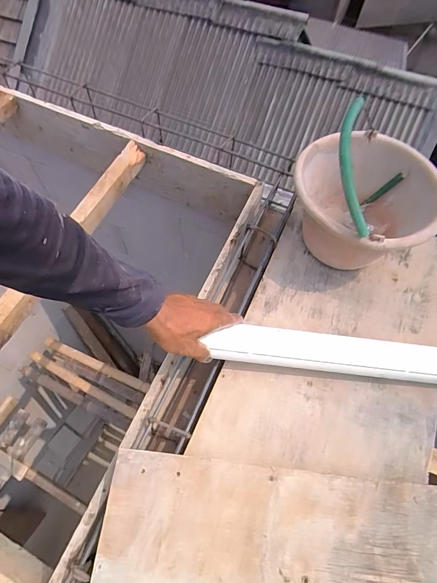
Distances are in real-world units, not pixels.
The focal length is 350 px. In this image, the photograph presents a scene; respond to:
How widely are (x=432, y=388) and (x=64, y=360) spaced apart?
6.316 ft

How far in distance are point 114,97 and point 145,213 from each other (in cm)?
35.6

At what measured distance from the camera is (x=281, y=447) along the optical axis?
0.541 metres

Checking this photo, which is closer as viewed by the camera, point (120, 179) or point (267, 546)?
point (267, 546)

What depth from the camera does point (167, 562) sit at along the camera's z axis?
44.5cm

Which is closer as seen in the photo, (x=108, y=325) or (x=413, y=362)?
(x=413, y=362)

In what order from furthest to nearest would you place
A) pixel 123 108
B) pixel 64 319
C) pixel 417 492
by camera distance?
pixel 64 319 > pixel 123 108 > pixel 417 492

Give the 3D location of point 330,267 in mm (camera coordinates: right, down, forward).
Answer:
(225, -49, 696)

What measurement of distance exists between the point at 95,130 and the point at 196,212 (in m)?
0.344

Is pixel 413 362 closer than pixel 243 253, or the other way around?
pixel 413 362

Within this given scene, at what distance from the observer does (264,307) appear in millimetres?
658

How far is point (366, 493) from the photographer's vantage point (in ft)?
1.593

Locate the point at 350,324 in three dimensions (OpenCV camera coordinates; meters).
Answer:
(0.245, 0.062, 0.642)

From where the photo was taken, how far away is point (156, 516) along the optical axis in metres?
0.469

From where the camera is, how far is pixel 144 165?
3.092ft

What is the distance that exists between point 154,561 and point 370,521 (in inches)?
11.49

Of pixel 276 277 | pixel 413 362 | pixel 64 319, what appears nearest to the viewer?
pixel 413 362

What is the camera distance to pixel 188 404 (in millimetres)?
664

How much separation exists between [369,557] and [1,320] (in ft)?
2.312

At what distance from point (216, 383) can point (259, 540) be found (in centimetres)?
22.3

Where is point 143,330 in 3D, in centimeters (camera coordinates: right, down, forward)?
(-61.4, 32.4, 284.7)

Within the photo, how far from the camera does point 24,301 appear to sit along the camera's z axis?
2.242 ft

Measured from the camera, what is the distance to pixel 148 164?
93.2cm
